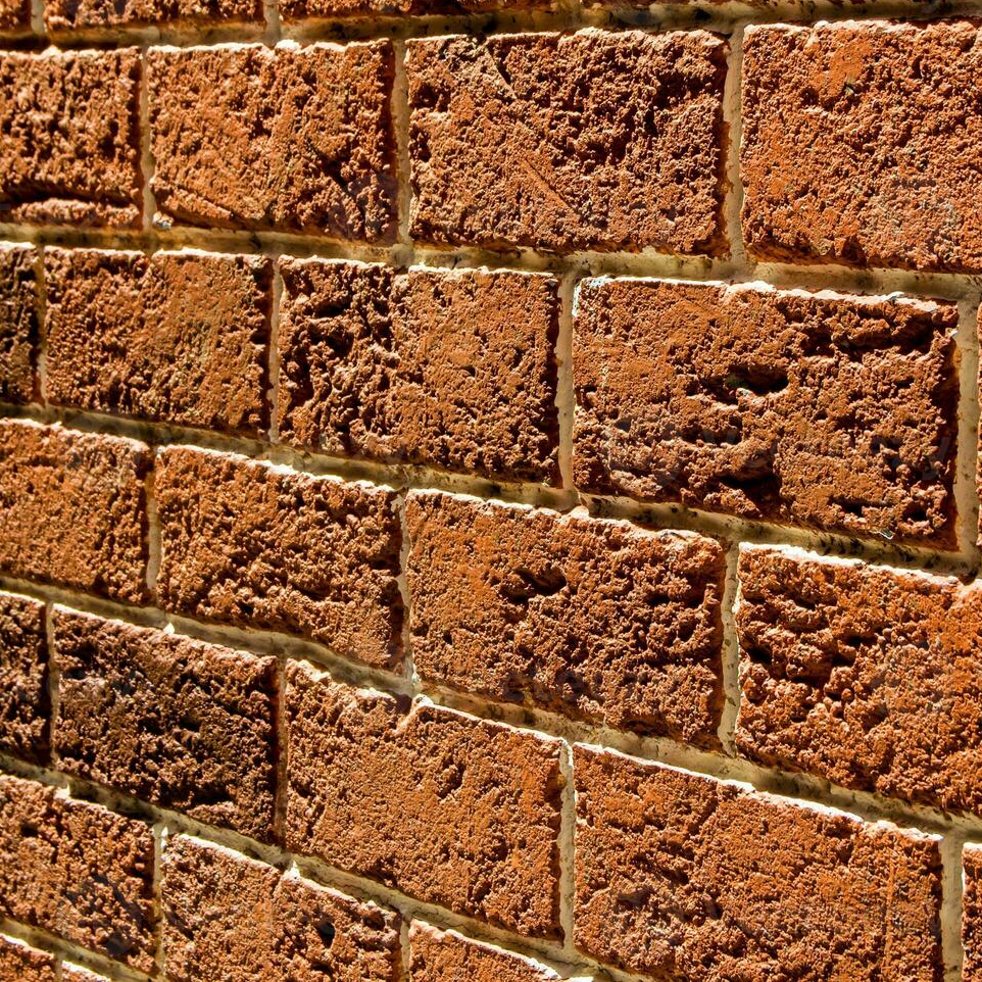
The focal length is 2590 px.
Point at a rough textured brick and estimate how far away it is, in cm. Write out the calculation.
Location: (770, 403)
Edge pixels: (575, 371), (955, 436)
Span in pixels = √((955 - 575)² + (436 - 371)²) = 386 px
Physical span ≈ 13.3 cm
Distance = focal length · physical span / span in pixels = 2590 · 13.3 / 386 = 89.2 cm
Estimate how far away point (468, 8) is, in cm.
97.5
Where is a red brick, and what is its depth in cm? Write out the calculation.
Location: (571, 141)
Edge pixels: (411, 138), (724, 144)
Span in pixels = √((724 - 411)² + (144 - 138)²) = 313 px
Physical span ≈ 11.4 cm
Distance = focal length · physical span / span in pixels = 2590 · 11.4 / 313 = 94.3 cm
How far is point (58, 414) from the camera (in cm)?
117.3
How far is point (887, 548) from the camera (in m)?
0.873
